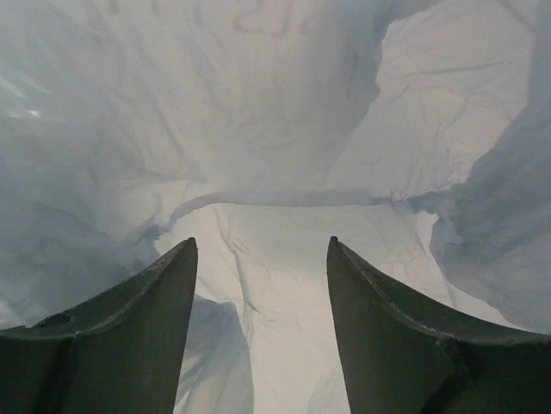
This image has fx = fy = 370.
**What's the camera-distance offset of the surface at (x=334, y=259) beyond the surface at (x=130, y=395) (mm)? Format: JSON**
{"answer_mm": 61}

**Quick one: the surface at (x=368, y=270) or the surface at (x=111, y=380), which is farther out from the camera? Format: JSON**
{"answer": "surface at (x=368, y=270)"}

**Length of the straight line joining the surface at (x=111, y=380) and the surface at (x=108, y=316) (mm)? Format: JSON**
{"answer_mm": 14}

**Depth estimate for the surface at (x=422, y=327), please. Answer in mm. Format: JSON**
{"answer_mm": 69}

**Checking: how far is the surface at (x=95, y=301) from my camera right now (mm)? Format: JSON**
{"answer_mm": 86}

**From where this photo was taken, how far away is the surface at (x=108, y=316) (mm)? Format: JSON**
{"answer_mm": 75}

